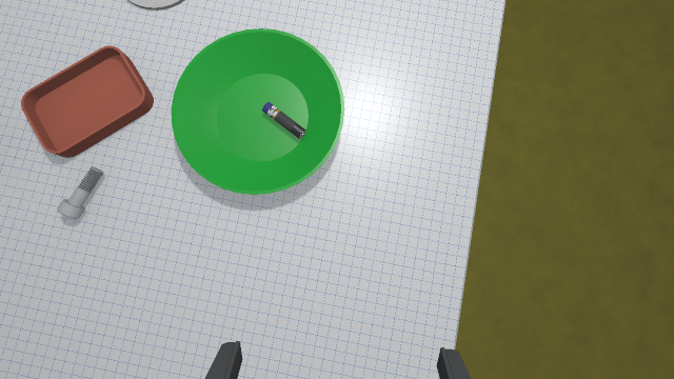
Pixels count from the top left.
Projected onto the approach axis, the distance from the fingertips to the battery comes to 24.7 cm.
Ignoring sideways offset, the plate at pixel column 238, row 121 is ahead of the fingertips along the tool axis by 25.7 cm.
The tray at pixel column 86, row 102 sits 36.2 cm from the gripper's fingertips.
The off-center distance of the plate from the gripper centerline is 9.8 cm to the left.
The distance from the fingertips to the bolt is 31.5 cm.
